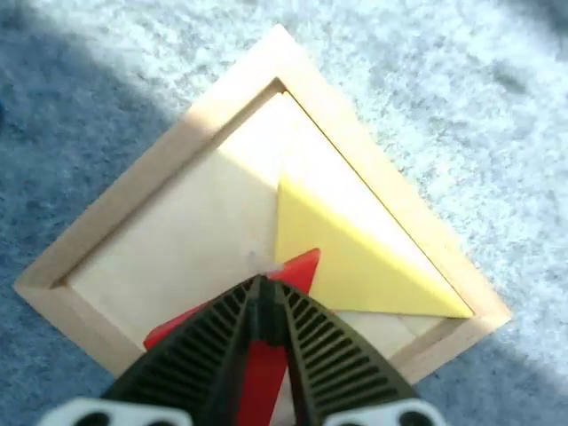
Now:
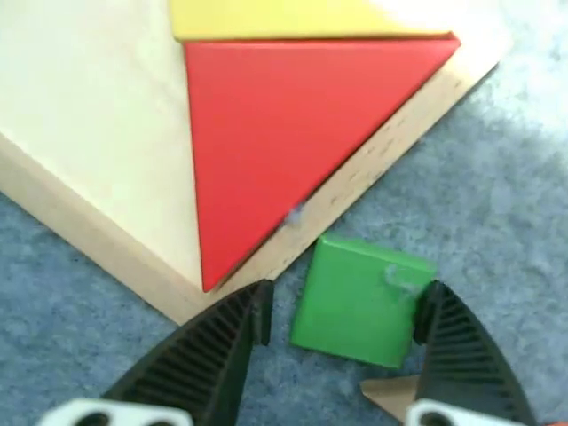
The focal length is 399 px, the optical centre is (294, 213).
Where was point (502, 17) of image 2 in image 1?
[506, 288]
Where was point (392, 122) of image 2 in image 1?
[420, 357]
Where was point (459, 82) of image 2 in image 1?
[469, 337]
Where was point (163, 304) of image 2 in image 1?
out of view
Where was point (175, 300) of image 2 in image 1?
out of view
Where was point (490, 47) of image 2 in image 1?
[494, 320]
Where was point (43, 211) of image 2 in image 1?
hidden
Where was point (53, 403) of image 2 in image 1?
out of view
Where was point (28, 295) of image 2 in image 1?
out of view
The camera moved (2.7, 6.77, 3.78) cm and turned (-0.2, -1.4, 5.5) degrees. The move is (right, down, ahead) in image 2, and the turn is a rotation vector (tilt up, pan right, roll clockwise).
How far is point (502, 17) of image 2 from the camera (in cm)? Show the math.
In image 1: (506, 288)
Lens distortion: small
Without the rotation = (506, 288) rotated by (0.2, 1.4, -5.5) degrees = (525, 266)
Disparity in y = 266 - 17 = 249 px
Pixels from centre = 266 - 213 = 53 px
Depth = (focal length * move down - pixels from centre * move ahead) / disparity = (399 * 6.77 - 53 * 3.78) / 249 = (2701.23 - 200.34) / 249 = 2500.89 / 249 = 10.0 cm
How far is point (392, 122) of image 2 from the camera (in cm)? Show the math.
In image 1: (420, 357)
Lens distortion: small
Without the rotation = (420, 357) rotated by (0.2, 1.4, -5.5) degrees = (444, 343)
Disparity in y = 343 - 122 = 221 px
Pixels from centre = 343 - 213 = 130 px
Depth = (focal length * move down - pixels from centre * move ahead) / disparity = (399 * 6.77 - 130 * 3.78) / 221 = (2701.23 - 491.4) / 221 = 2209.83 / 221 = 10.0 cm
